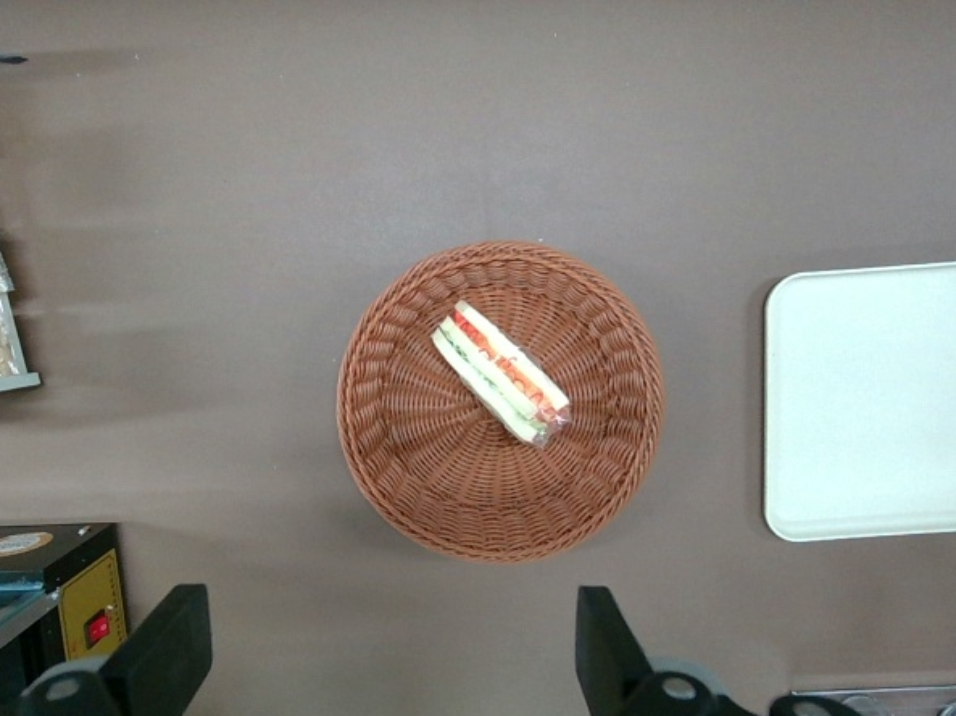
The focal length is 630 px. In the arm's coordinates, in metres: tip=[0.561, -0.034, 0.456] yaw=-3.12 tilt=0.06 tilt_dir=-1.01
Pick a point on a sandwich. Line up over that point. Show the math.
Sandwich: at (500, 373)
Spot straight below the gripper: (443, 396)
Offset right in the picture ≈ 0.049 m
Offset up in the picture ≈ 0.029 m
Picture right, in the arm's axes = (cos(yaw), sin(yaw)) = (cos(-3.12), sin(-3.12)) = (-1.000, -0.022)
Picture up, in the arm's axes = (-sin(yaw), cos(yaw)) = (0.022, -1.000)
Move = offset right * picture right + offset up * picture up = 0.049 * (-1.000, -0.022) + 0.029 * (0.022, -1.000) = (-0.048, -0.030) m
Goal = tip + move = (0.561, -0.034) + (-0.048, -0.030) = (0.513, -0.064) m
Distance to move = sqrt((-0.048)^2 + (-0.030)^2) = 0.057 m
Lined up already (within 0.02 m)? 0.057 >= 0.02, so no
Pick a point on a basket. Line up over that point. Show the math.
Basket: at (408, 468)
Spot straight below the gripper: (443, 396)
Offset right in the picture ≈ -0.035 m
Offset up in the picture ≈ -0.071 m
Picture right, in the arm's axes = (cos(yaw), sin(yaw)) = (cos(-3.12), sin(-3.12)) = (-1.000, -0.022)
Picture up, in the arm's axes = (-sin(yaw), cos(yaw)) = (0.022, -1.000)
Move = offset right * picture right + offset up * picture up = -0.035 * (-1.000, -0.022) + (-0.071) * (0.022, -1.000) = (0.033, 0.072) m
Goal = tip + move = (0.561, -0.034) + (0.033, 0.072) = (0.594, 0.038) m
Distance to move = sqrt(0.033^2 + 0.072^2) = 0.079 m
Lined up already (within 0.02 m)? 0.079 >= 0.02, so no
